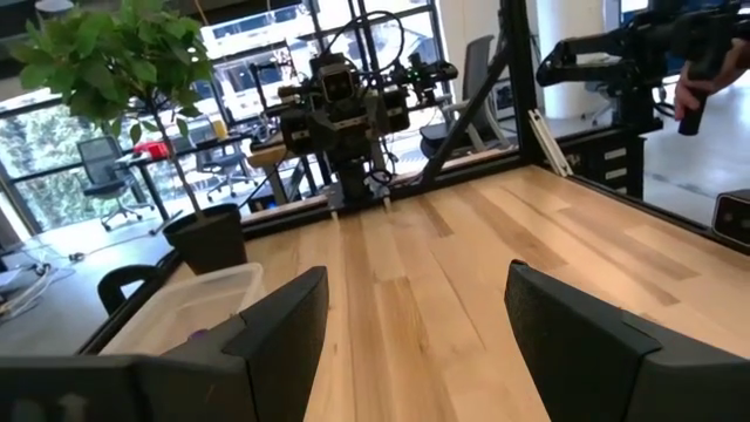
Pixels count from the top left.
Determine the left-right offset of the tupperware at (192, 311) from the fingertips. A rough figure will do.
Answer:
left: 0.22 m
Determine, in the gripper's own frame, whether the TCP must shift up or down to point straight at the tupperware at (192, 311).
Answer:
down
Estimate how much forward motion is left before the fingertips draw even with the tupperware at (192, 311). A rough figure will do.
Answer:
0.26 m
